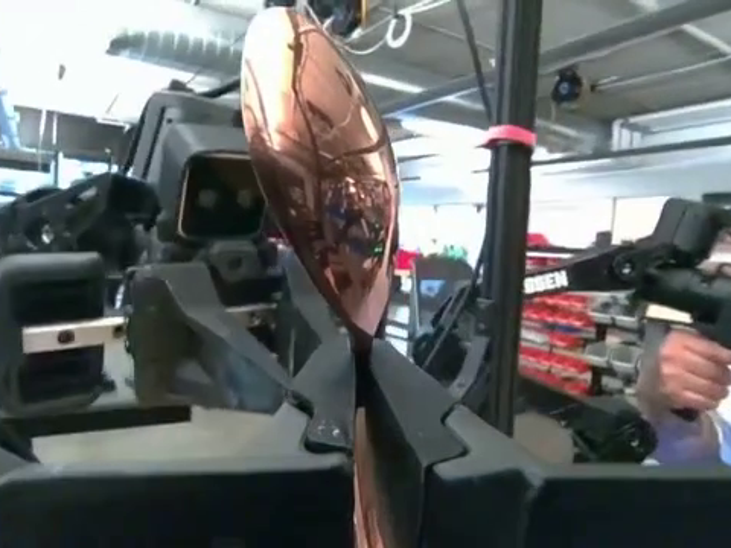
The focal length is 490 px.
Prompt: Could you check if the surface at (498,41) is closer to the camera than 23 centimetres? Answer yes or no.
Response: no

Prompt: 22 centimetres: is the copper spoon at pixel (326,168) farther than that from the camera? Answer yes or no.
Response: no

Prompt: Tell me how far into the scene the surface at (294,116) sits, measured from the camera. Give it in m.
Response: 0.092 metres

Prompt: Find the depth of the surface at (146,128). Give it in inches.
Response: 11.5 inches

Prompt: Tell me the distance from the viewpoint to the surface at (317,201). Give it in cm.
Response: 9.3 centimetres

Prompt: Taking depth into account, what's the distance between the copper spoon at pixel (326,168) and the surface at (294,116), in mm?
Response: 11 millimetres

